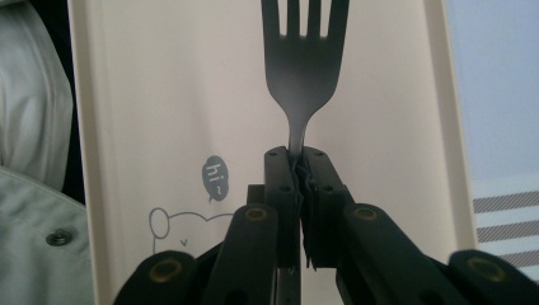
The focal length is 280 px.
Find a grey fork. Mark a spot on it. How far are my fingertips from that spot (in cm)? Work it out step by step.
Where the fingertips would meet: pixel (290, 168), depth ~ 11.2 cm
Grey fork: pixel (304, 57), depth ~ 10.0 cm
Ahead = object depth - fingertip depth = 10.0 - 11.2 = -1.2 cm
Right of the fingertips ~ 0.4 cm
Down from the fingertips ~ -4.1 cm
Total distance = sqrt(ahead**2 + right**2 + down**2) = sqrt((-1.2)**2 + 0.4**2 + (-4.1)**2) = 4.3 cm
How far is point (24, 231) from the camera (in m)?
0.220
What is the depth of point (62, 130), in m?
0.243
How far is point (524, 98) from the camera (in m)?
0.219
